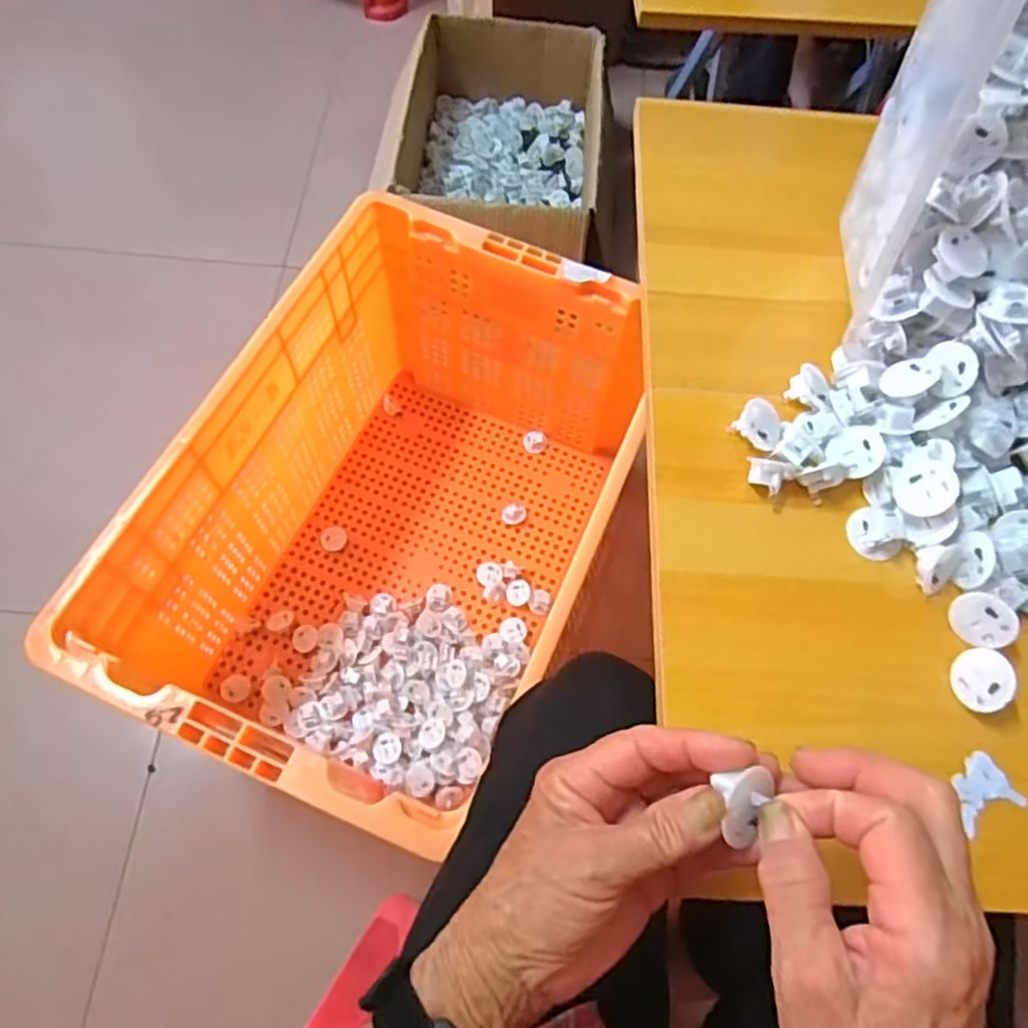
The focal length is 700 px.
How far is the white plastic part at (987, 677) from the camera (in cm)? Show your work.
Edges: (949, 681), (1017, 681)
True span: about 3.7 cm
Apparent span = 1017 - 949 = 68 px
Distance = focal length * true span / apparent span = 700 * 3.7 / 68 = 38.1 cm
